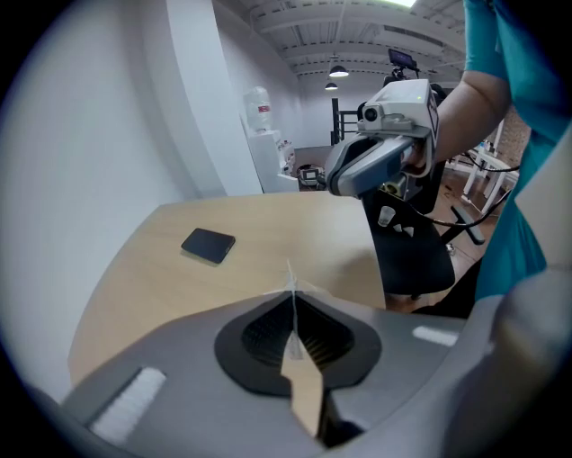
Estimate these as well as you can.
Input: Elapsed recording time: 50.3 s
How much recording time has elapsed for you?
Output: The elapsed recording time is 50.3 s.
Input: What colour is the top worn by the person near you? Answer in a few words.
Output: Teal blue
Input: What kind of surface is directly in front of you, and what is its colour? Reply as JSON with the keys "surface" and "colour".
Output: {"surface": "table", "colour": "light wood"}
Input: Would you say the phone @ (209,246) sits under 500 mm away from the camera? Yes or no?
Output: yes
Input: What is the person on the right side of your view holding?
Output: The person is holding a grey and white device that has a camera lens on it.
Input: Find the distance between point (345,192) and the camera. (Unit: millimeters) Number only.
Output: 121
